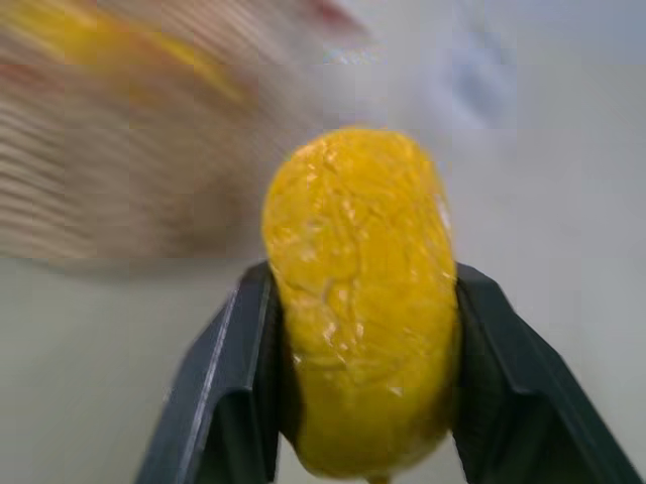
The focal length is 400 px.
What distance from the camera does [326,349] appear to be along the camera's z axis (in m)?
0.065

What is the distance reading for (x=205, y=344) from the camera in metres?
0.062

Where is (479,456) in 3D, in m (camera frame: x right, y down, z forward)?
(0.026, 0.035, 0.063)

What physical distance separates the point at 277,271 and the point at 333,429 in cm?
2.9

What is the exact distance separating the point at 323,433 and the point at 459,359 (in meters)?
0.027

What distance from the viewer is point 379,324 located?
64 millimetres

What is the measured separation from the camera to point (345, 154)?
7.9 cm

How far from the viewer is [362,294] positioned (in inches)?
2.59

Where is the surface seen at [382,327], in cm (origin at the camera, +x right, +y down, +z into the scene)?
(1.0, 1.4, 6.4)

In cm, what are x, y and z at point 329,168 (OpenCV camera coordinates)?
(0.2, -1.4, 7.7)

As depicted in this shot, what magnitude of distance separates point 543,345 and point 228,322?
50mm

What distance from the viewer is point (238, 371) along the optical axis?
2.27 inches

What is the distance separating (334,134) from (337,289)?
3.5cm

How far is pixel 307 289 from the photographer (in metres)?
0.069

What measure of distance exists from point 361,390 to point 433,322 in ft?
0.054

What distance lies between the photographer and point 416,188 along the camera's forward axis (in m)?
0.079

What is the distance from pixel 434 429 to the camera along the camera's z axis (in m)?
0.068
